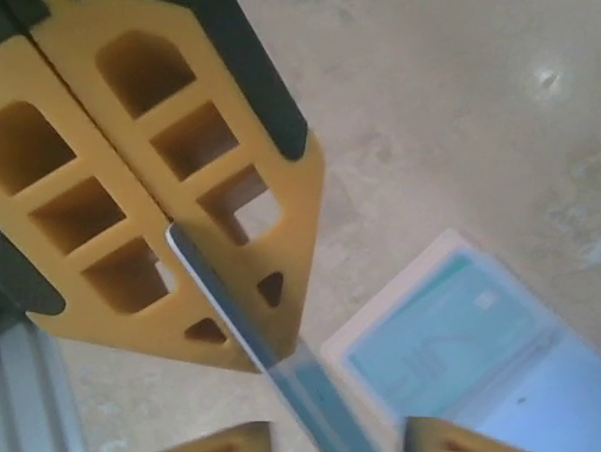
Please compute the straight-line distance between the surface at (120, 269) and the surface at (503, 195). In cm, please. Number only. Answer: 27.2
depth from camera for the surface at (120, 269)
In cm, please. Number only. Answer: 9.4
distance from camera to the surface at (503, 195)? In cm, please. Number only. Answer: 32.0
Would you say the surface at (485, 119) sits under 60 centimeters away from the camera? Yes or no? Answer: Yes
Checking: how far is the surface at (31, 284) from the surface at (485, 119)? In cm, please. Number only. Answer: 31.9
